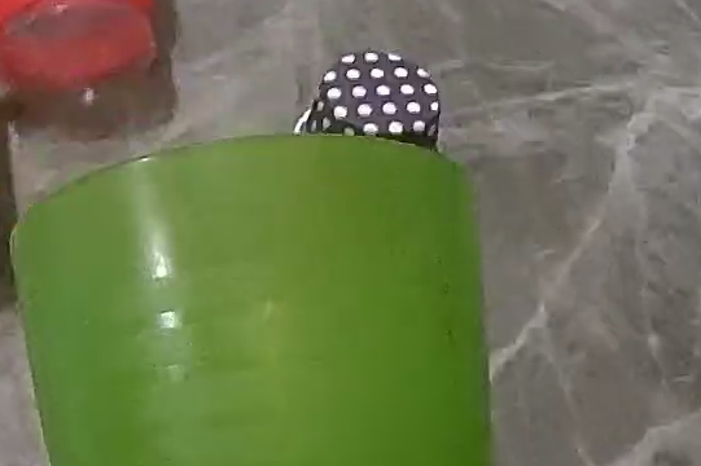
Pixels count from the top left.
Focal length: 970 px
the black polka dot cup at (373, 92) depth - 29.0 cm
